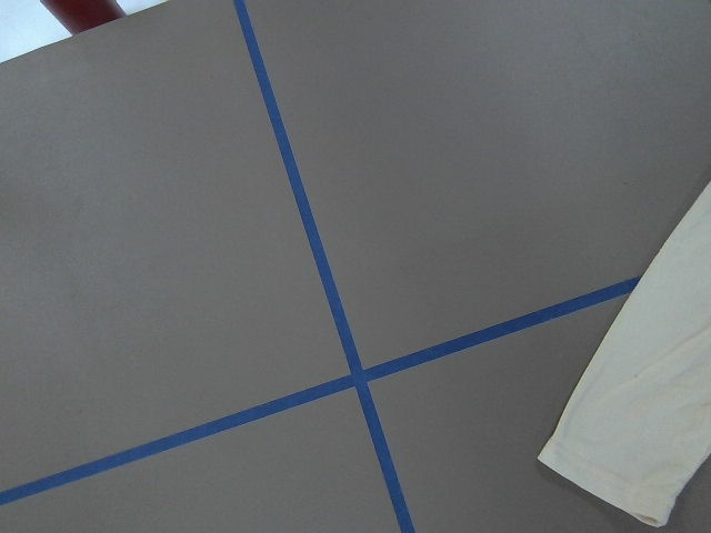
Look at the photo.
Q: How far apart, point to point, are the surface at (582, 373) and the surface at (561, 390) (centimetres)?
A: 2.1 cm
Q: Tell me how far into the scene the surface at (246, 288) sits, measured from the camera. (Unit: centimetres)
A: 42.2 cm
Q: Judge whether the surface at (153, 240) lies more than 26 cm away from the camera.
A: yep
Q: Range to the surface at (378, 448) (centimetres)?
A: 39.2 cm
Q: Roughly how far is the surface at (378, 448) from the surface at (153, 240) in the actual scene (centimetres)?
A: 24.9 cm
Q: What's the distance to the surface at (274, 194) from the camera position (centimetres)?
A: 43.8 cm
